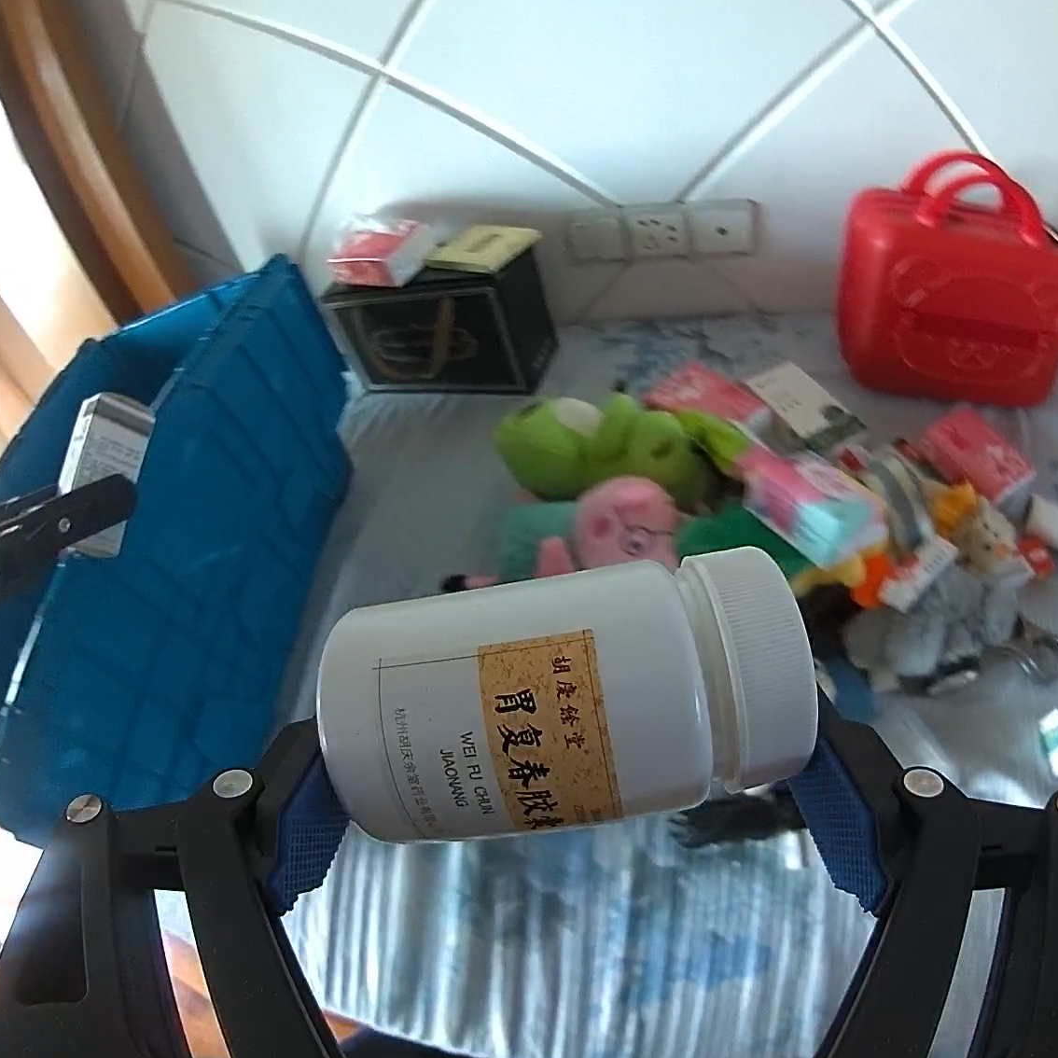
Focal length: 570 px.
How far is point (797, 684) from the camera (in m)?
0.081
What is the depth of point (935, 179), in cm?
44.1
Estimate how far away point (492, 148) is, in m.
0.545
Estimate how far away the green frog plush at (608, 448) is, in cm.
51.7
